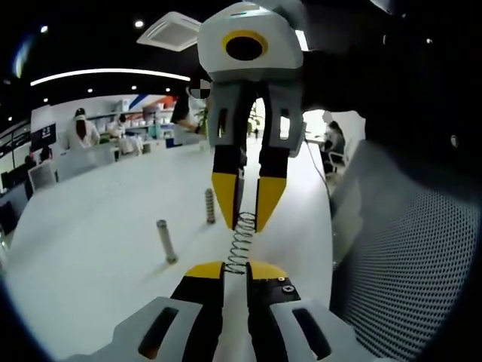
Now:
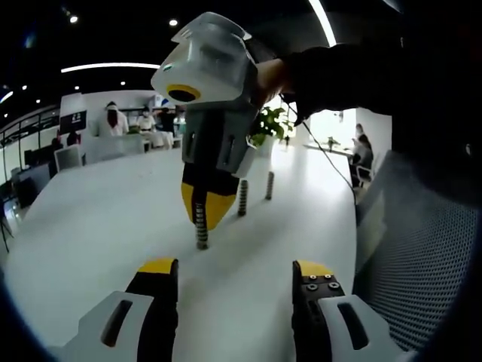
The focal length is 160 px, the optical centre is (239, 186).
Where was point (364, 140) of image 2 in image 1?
[334, 126]
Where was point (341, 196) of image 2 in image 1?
[315, 189]
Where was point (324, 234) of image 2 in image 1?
[298, 232]
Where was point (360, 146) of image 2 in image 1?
[331, 133]
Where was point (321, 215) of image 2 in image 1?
[294, 211]
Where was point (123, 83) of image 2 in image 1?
[90, 90]
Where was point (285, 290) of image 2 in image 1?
hidden
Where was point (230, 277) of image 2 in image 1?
hidden
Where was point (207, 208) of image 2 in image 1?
moved
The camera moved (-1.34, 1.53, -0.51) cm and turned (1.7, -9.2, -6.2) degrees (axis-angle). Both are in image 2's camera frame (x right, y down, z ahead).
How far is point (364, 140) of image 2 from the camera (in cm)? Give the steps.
Same point in image 1: (334, 126)
Lens distortion: too large to triangulate
Depth by eye ≈ 274.1 cm
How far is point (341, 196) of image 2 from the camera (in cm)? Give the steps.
Same point in image 1: (315, 189)
Lens distortion: too large to triangulate
Depth by eye ≈ 37.1 cm
